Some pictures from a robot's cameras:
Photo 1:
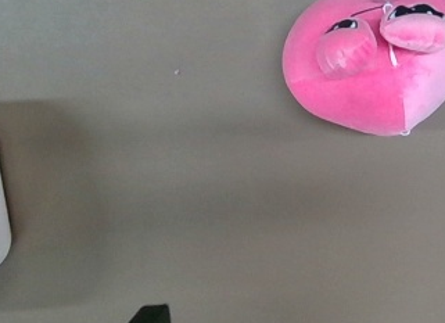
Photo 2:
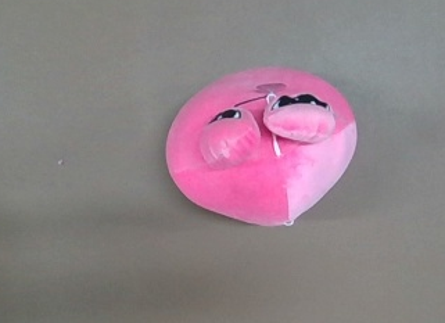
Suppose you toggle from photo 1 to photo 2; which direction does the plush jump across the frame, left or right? left
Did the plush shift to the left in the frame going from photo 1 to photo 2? yes
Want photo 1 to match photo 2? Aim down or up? up
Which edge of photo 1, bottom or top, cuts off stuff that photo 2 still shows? top
